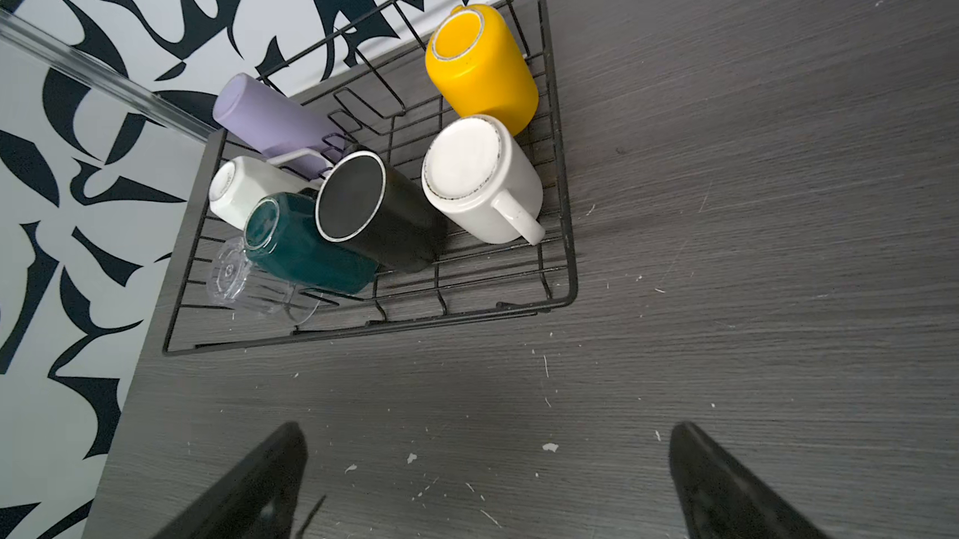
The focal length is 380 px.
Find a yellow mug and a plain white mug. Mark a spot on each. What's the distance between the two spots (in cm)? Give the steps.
Yellow mug: at (477, 70), depth ~ 31.5 cm
Plain white mug: at (481, 181), depth ~ 27.8 cm
Offset across the image ~ 9.2 cm
Depth offset = 31.5 - 27.8 = 3.7 cm
Straight-line distance = sqrt(offset across the image**2 + depth offset**2) = sqrt(9.2**2 + 3.7**2) = 9.9 cm
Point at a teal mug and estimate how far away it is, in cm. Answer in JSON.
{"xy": [287, 246], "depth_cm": 32.8}
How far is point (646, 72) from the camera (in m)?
0.37
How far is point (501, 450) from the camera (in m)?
0.32
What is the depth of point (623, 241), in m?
0.33
